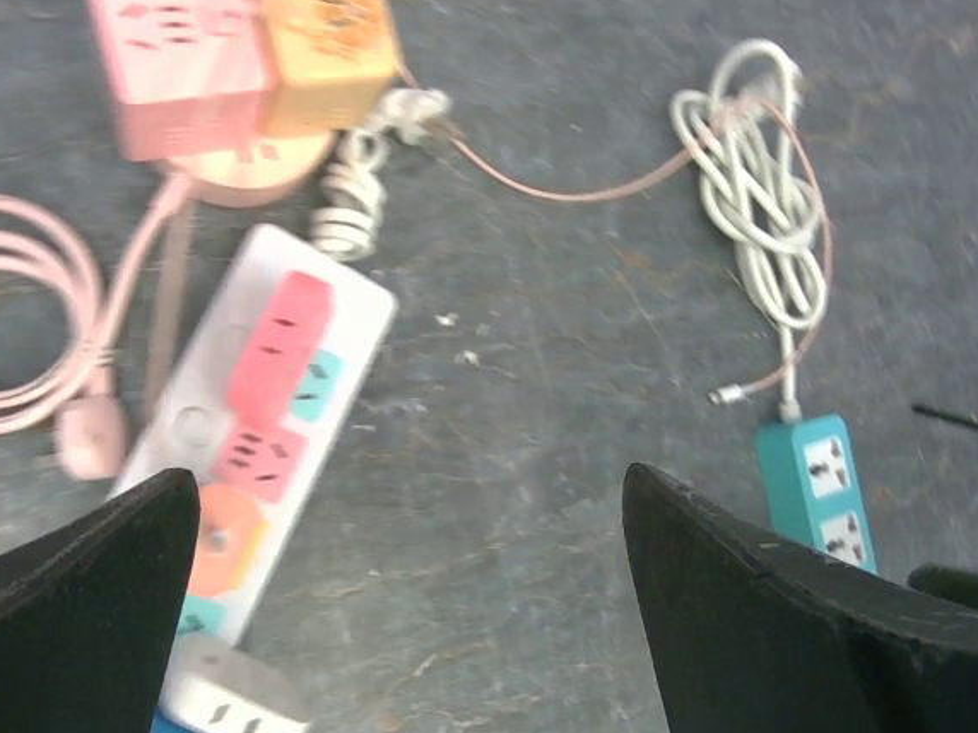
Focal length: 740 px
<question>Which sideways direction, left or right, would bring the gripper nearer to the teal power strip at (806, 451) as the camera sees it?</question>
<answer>right</answer>
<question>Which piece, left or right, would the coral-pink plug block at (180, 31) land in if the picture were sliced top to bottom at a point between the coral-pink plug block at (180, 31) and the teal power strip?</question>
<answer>left</answer>
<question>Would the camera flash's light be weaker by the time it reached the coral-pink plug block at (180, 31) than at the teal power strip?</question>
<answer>no</answer>
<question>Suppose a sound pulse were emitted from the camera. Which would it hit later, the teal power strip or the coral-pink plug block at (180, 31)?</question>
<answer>the teal power strip</answer>
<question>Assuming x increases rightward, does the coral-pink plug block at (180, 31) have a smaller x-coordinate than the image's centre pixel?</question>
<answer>yes</answer>
